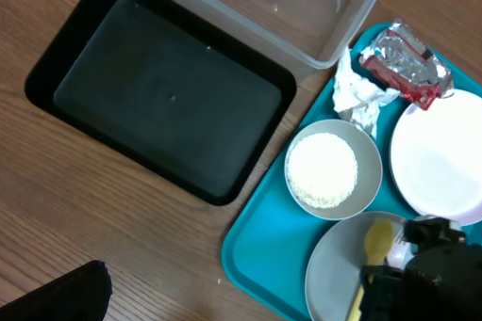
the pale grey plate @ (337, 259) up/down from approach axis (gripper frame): Down: 20.9 centimetres.
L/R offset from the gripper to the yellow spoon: Right: 16.2 centimetres.
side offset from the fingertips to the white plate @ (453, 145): Right: 27.9 centimetres.
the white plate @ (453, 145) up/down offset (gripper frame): Down: 8.5 centimetres.
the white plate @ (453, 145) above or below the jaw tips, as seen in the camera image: Above.
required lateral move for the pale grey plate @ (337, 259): Right.
